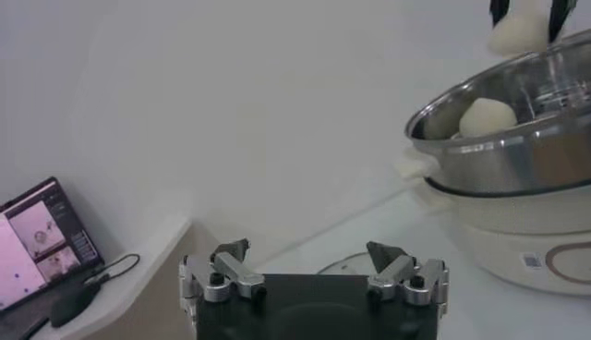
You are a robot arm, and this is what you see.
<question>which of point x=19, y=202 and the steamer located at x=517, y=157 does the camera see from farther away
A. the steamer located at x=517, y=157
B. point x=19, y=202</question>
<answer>B. point x=19, y=202</answer>
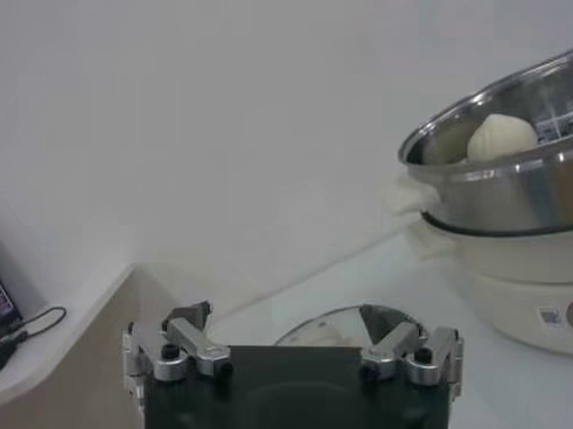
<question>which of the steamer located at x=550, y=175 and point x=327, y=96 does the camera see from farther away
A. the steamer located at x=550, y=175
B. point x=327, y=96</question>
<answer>B. point x=327, y=96</answer>
